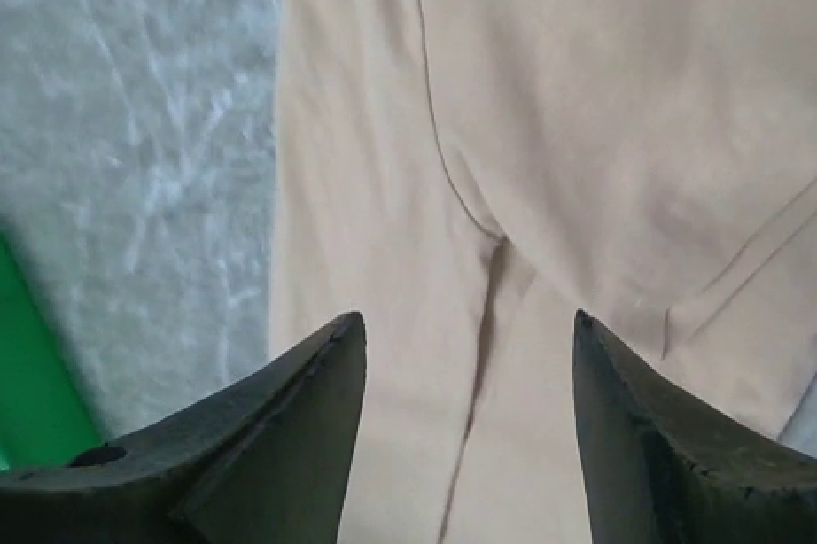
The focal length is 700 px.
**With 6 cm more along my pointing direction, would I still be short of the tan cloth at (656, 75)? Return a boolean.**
True

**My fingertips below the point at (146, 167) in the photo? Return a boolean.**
True

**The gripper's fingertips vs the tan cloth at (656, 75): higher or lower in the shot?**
Lower

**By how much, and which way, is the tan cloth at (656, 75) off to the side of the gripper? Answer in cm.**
right: 5.6

